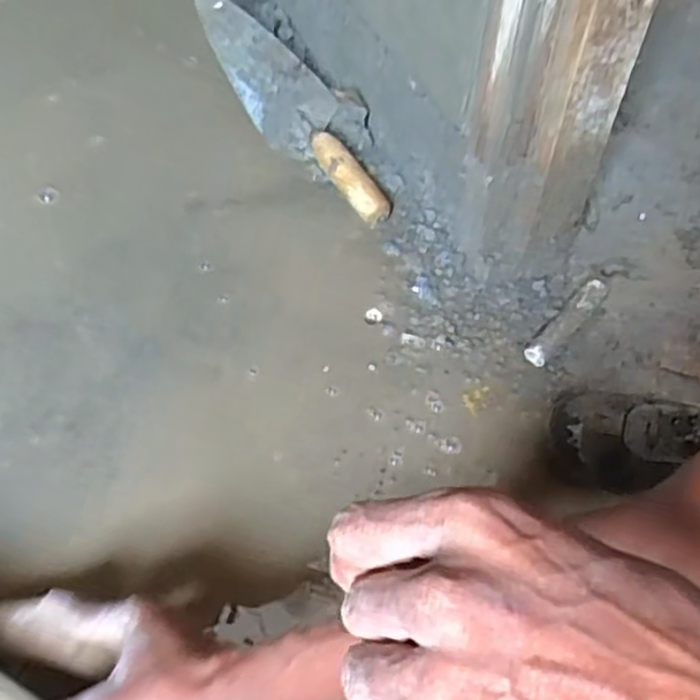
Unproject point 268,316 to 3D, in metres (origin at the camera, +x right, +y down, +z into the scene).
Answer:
(-0.080, -0.034, 0.756)

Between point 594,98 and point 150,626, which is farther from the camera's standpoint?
point 594,98

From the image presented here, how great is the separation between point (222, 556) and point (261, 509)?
0.161 ft

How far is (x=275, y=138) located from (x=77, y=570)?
0.540 m

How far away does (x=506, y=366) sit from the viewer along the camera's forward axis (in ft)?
2.349

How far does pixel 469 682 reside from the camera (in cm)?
17.5

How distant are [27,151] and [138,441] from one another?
42.6 cm

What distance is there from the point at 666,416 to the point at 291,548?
0.329 metres

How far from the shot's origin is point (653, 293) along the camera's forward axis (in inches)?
30.55

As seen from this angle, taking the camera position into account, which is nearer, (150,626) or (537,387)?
(150,626)

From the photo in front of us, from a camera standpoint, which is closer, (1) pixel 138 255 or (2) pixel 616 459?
(2) pixel 616 459

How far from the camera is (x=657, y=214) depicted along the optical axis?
853 mm

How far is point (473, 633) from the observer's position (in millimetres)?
176

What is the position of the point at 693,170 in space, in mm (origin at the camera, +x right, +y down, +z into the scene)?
(416, -217, 892)

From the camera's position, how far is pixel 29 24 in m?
1.054

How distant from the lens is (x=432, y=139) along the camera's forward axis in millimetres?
772

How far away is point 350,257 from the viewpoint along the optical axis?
810 millimetres

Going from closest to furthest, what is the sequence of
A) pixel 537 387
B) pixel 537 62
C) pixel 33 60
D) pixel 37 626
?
1. pixel 37 626
2. pixel 537 62
3. pixel 537 387
4. pixel 33 60

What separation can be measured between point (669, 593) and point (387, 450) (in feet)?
1.578

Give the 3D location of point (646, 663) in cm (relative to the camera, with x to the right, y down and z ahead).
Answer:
(7.1, 7.5, 17.4)

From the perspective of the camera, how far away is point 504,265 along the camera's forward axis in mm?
761

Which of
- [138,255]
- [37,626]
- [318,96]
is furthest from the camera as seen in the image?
[318,96]

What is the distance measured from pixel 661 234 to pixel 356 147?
36.4cm
